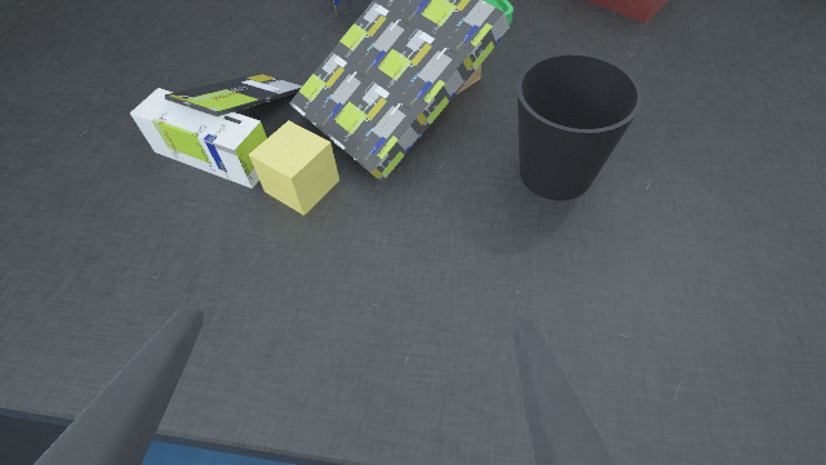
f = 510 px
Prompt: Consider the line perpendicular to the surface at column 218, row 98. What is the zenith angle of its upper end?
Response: ~27 deg

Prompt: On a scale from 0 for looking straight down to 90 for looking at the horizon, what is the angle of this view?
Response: ~35 deg

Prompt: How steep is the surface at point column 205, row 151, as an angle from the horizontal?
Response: ~90 deg

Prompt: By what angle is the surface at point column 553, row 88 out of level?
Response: ~81 deg

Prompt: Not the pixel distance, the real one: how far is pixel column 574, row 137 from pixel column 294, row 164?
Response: ~18.5 cm

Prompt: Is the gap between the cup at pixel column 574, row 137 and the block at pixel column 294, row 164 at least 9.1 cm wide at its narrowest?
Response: yes

